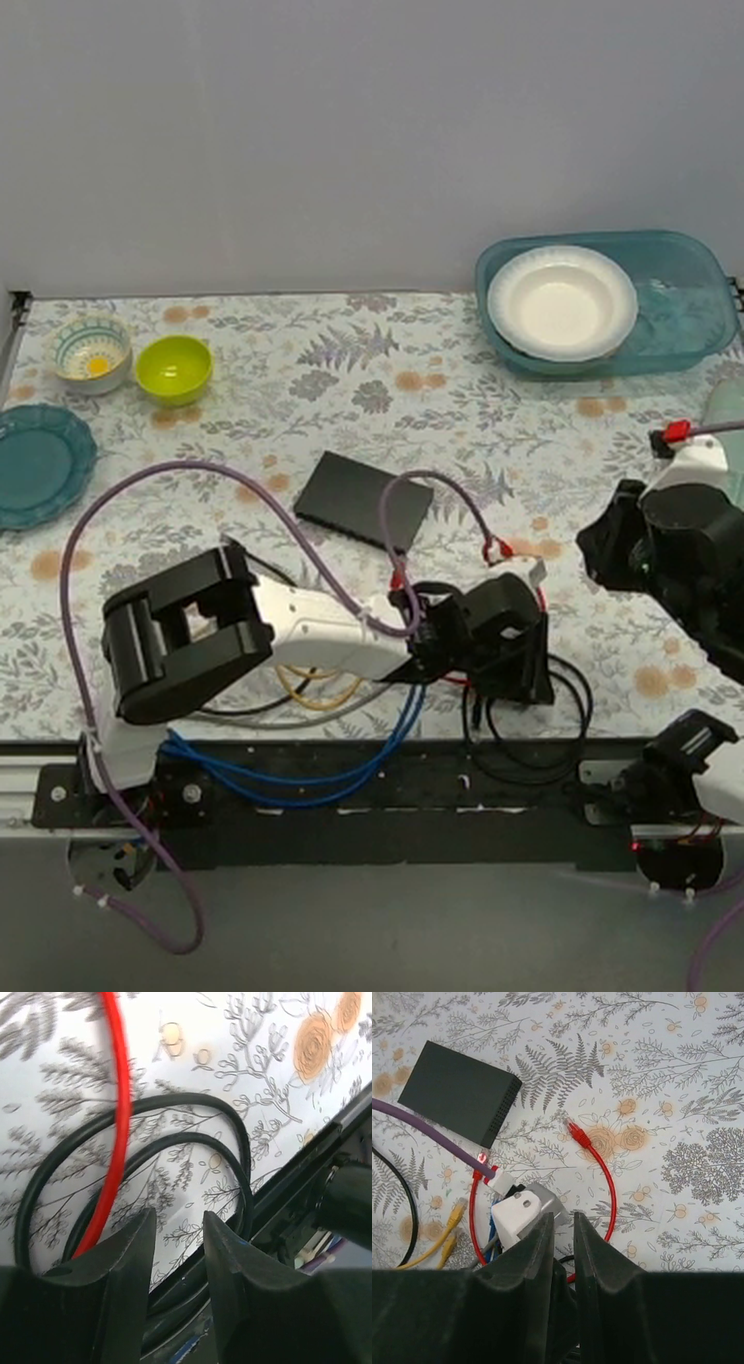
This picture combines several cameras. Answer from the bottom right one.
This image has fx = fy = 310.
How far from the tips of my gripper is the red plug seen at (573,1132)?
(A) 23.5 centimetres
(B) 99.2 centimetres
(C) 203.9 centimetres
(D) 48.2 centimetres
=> A
